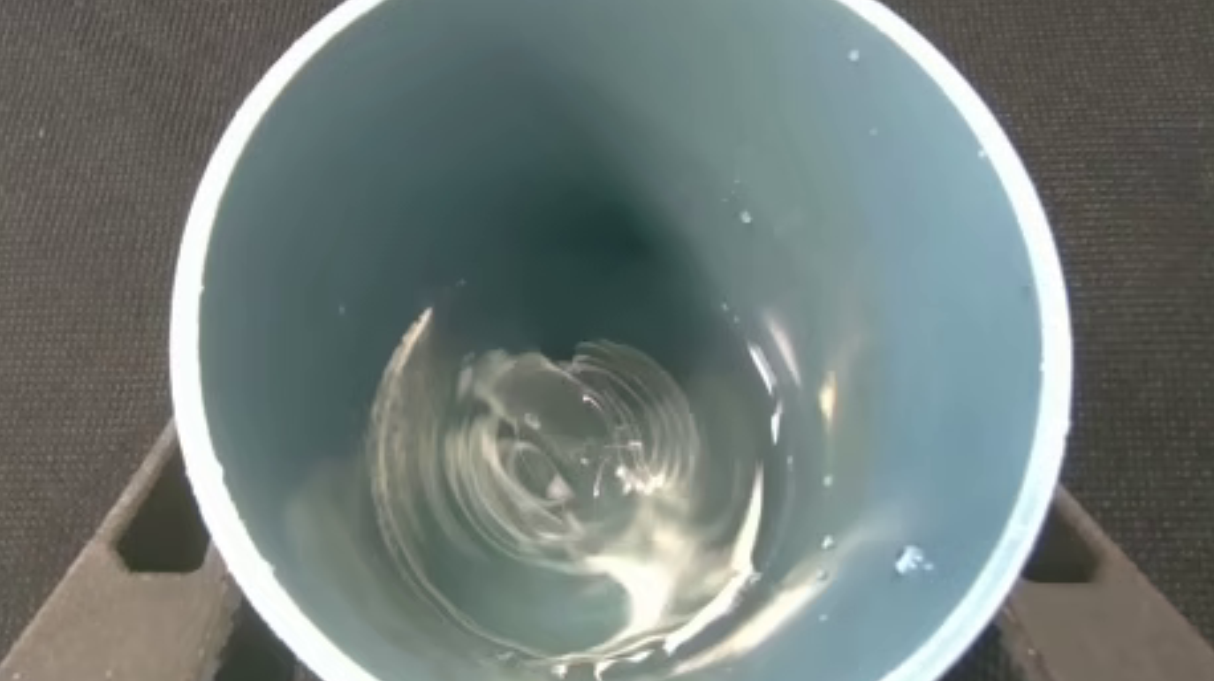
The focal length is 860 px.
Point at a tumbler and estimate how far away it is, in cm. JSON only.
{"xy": [311, 181], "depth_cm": 9.0}
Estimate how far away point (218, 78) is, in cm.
19.3
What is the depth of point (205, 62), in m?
0.195
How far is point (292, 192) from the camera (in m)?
0.088
